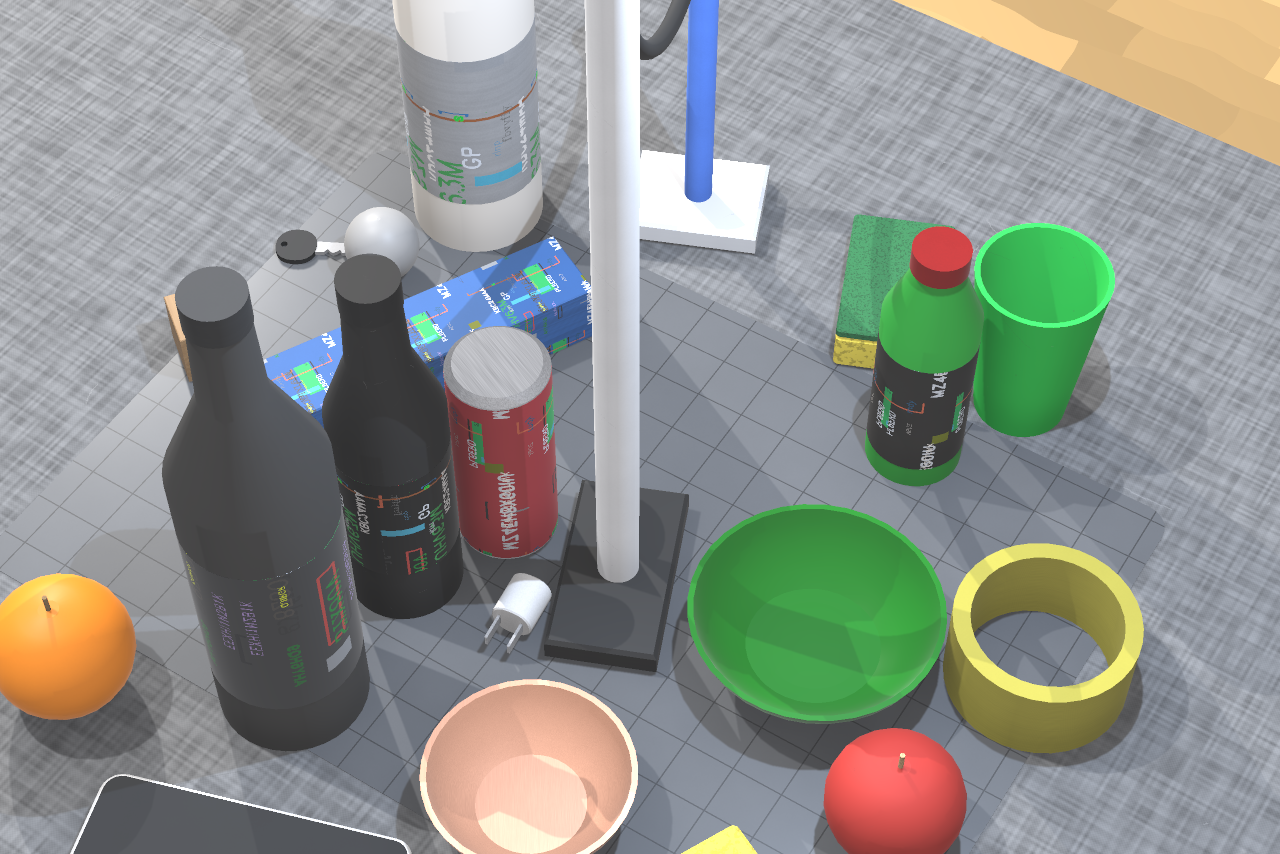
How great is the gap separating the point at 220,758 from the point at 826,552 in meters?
0.33

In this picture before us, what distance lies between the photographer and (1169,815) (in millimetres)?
1172

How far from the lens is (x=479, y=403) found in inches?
45.70

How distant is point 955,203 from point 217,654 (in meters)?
0.54

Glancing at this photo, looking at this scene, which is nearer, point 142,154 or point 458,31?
point 458,31

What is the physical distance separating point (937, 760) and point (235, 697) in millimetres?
339

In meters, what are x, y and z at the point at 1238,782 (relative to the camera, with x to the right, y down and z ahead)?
(0.294, 0.175, 1.183)

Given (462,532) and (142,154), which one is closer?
(462,532)

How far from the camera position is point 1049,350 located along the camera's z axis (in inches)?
48.95

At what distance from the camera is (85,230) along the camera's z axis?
1.41 meters

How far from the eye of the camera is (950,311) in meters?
1.20

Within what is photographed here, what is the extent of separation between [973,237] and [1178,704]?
0.33 metres

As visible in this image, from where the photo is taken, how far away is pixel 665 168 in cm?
141.9

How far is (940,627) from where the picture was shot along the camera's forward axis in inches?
47.02

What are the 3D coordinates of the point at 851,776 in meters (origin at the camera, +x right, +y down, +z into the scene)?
(0.099, 0.163, 1.121)

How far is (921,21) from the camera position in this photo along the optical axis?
1.52 metres

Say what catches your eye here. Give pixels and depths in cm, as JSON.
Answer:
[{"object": "bowl", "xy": [817, 613], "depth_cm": 123.9}, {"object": "bottle", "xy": [391, 450], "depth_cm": 113.1}]

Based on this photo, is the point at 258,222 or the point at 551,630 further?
the point at 258,222
